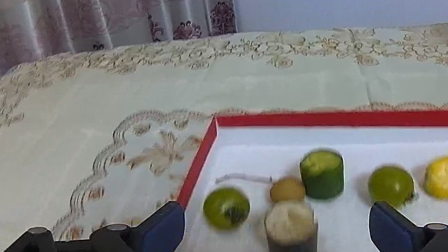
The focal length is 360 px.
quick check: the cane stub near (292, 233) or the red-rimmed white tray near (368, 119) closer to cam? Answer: cane stub
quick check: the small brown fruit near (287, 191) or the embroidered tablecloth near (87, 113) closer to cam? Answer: small brown fruit
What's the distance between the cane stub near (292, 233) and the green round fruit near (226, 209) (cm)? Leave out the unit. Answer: 5
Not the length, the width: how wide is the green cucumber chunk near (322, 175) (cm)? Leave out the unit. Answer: 3
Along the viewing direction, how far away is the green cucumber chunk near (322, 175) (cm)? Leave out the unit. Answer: 26
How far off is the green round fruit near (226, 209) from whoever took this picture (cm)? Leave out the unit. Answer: 25
